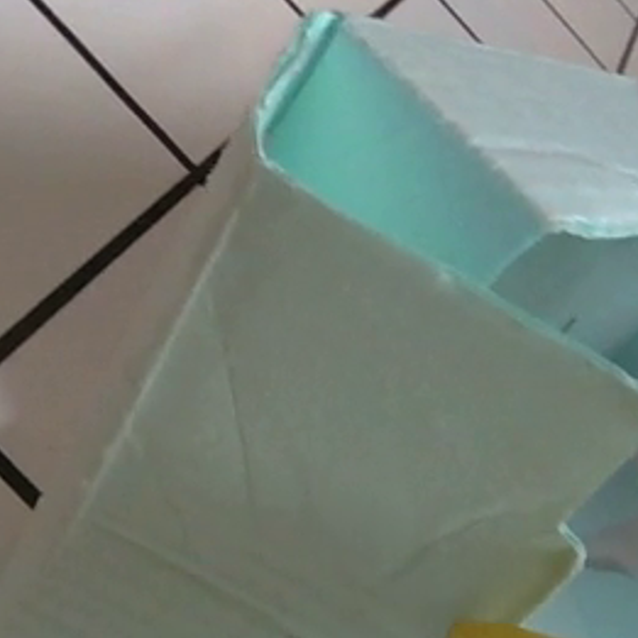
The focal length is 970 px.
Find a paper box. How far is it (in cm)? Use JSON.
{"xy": [353, 446], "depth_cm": 8.8}
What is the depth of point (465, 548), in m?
0.09
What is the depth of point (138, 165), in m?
0.23
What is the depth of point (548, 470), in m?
0.08
